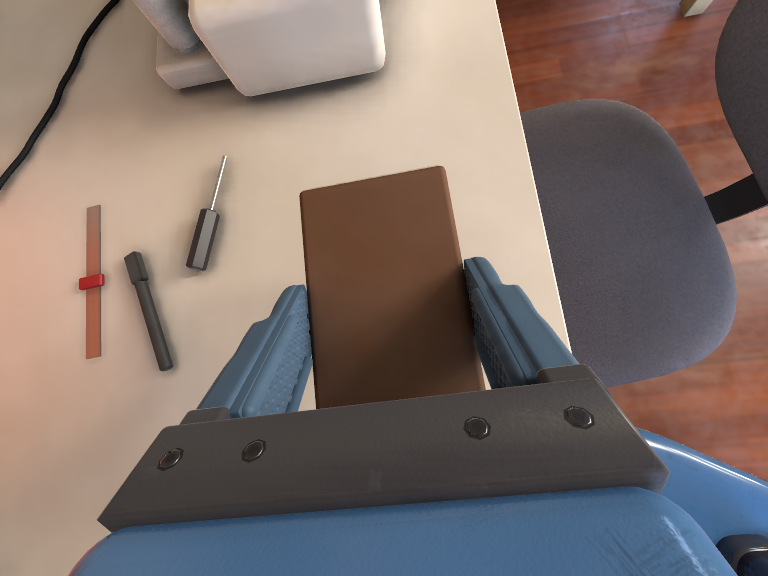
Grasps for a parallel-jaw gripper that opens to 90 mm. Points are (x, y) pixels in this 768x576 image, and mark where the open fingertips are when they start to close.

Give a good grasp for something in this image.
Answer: [[138, 317], [167, 302]]

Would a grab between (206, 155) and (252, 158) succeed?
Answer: No

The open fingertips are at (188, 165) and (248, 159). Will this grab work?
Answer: No

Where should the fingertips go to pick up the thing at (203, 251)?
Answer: [[180, 231], [242, 227]]

